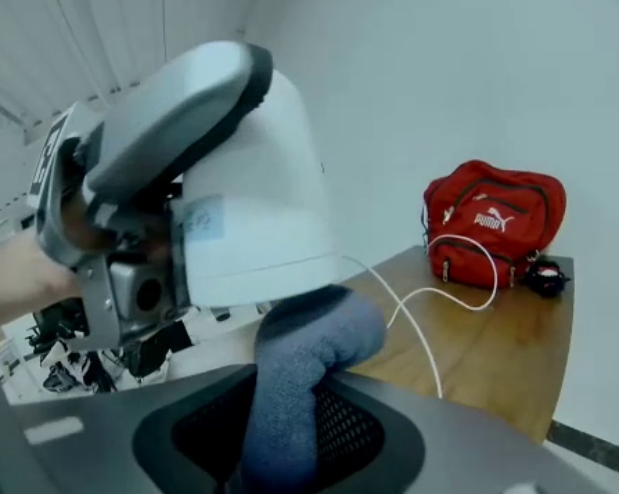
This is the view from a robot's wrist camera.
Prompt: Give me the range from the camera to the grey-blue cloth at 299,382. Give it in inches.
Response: 2.3 inches.

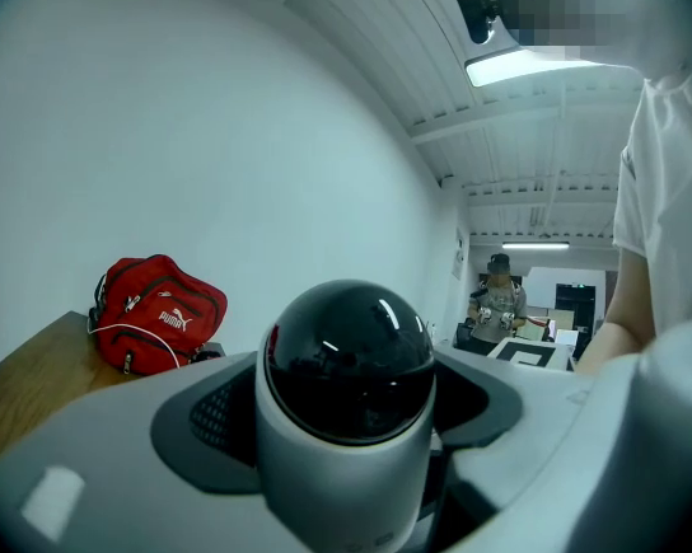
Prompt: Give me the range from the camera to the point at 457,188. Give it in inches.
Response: 88.5 inches.

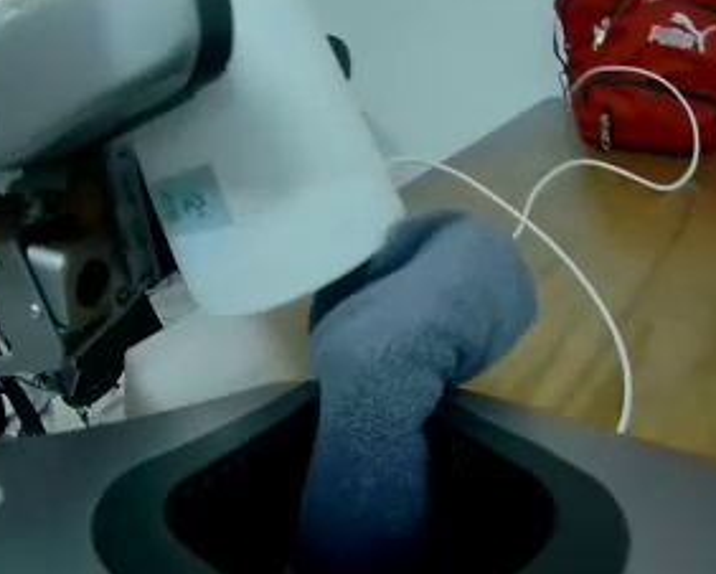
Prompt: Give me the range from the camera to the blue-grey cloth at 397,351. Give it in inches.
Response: 3.4 inches.

